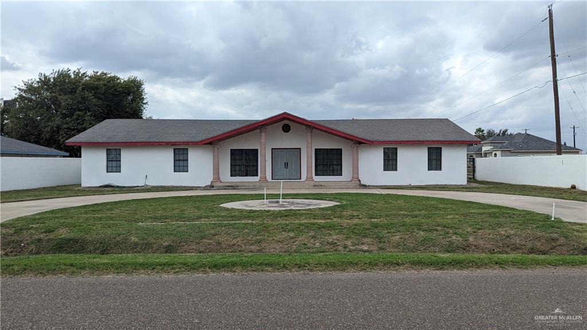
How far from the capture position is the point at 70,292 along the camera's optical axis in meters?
5.24

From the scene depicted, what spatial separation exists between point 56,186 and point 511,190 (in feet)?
87.2

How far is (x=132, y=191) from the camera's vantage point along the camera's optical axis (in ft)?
67.6

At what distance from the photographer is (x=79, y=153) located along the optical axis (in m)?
39.5

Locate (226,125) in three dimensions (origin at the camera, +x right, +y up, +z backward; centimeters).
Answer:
(-470, 276, -2795)

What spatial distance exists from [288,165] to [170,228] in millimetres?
15411

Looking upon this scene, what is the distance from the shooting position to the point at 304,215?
10906 mm

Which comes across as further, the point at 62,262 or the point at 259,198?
the point at 259,198

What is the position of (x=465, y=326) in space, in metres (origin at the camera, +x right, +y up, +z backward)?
(1.77, -1.66, -4.11)

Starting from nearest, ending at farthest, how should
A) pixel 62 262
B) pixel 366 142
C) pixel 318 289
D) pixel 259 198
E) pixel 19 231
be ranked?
1. pixel 318 289
2. pixel 62 262
3. pixel 19 231
4. pixel 259 198
5. pixel 366 142

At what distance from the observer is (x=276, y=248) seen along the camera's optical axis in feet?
26.6

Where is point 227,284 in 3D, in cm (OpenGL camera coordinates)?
(-92, -167, -561)

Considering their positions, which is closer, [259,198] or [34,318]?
[34,318]

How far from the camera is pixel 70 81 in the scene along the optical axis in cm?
4006

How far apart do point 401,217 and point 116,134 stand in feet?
65.7

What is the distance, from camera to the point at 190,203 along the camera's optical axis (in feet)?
46.9

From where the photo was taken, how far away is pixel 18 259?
7266 millimetres

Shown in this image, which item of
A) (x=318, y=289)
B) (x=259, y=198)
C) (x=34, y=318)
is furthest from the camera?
(x=259, y=198)

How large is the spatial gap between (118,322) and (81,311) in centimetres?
65

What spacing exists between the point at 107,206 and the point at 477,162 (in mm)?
28123

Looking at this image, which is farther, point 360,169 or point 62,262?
point 360,169

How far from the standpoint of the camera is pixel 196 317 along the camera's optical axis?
439 cm

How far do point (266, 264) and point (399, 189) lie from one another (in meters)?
16.3
